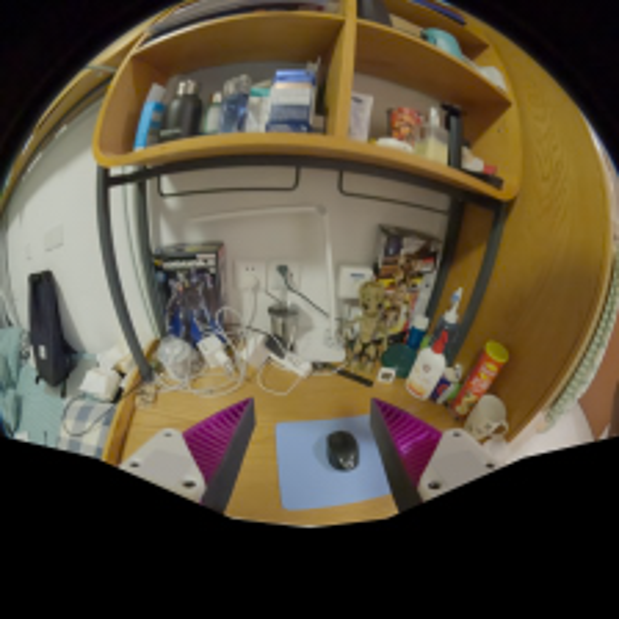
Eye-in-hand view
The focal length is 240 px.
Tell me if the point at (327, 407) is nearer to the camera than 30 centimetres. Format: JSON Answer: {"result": false}
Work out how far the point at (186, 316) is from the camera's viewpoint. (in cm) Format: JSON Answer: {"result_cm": 61.5}
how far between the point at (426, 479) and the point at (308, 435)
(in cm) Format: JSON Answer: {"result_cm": 46.9}
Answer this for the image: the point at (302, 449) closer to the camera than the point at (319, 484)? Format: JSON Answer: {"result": false}
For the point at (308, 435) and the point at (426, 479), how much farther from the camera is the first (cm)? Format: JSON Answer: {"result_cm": 41.5}
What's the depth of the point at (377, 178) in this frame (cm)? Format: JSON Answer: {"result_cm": 55.5}
